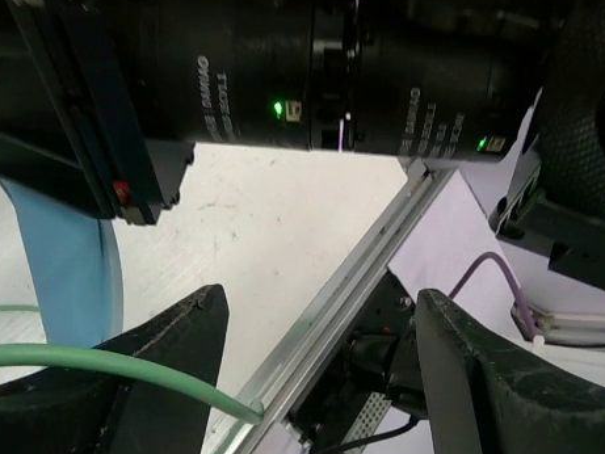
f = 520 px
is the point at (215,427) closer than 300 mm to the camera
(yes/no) No
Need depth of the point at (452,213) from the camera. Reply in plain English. Around 663 mm.
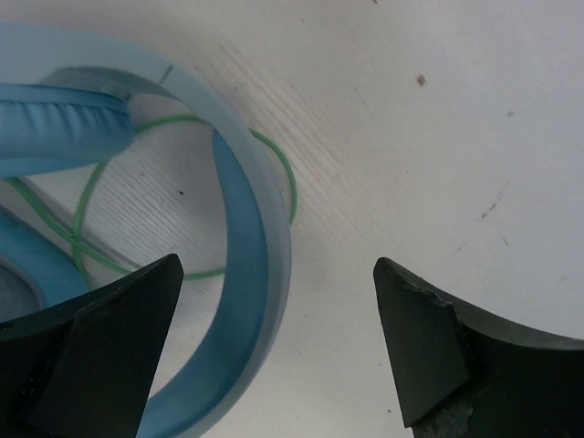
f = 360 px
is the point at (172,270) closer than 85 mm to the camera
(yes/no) No
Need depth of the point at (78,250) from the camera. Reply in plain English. Around 221 mm.
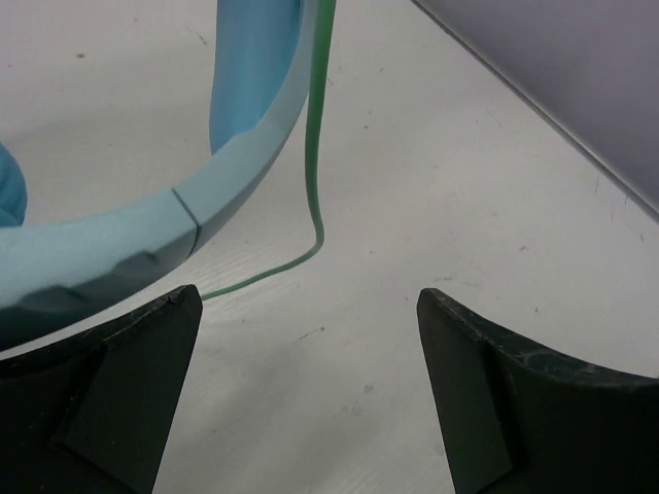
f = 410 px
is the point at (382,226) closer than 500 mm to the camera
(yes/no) Yes
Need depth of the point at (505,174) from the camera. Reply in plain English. Around 375 mm.
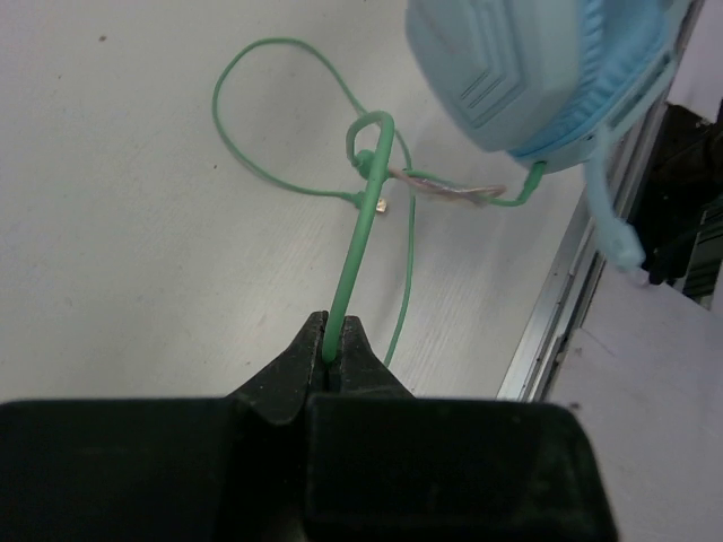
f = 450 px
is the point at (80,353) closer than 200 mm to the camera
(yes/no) No
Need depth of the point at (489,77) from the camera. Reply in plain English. Around 207 mm.
